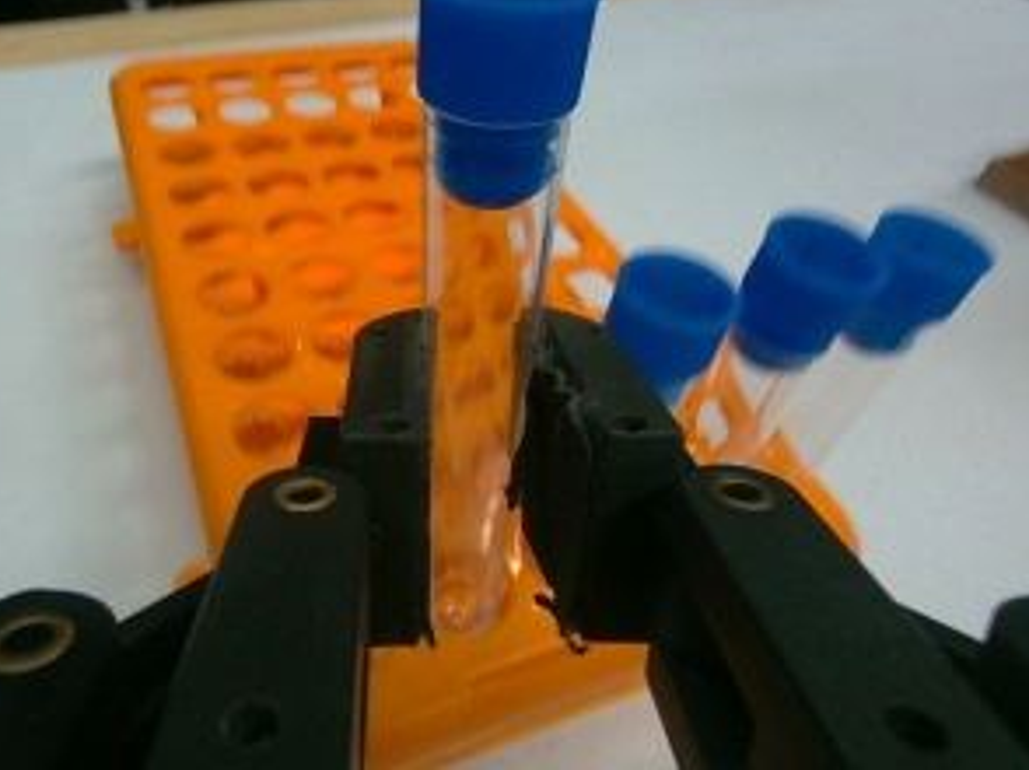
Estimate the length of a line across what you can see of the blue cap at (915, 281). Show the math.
True span ≈ 2.2 cm
Opposite edges: (881, 351), (945, 223)
Span in pixels = √((945 - 881)² + (351 - 223)²) = 143 px
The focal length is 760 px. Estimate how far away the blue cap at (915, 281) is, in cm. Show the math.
Depth = focal length · true span / span in pixels = 760 · 2.2 / 143 = 11.7 cm
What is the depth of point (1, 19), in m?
1.546
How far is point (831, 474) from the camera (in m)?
0.226
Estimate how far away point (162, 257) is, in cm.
19.7
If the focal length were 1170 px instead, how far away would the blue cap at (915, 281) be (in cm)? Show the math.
Depth = focal length · true span / span in pixels = 1170 · 2.2 / 143 = 18.0 cm
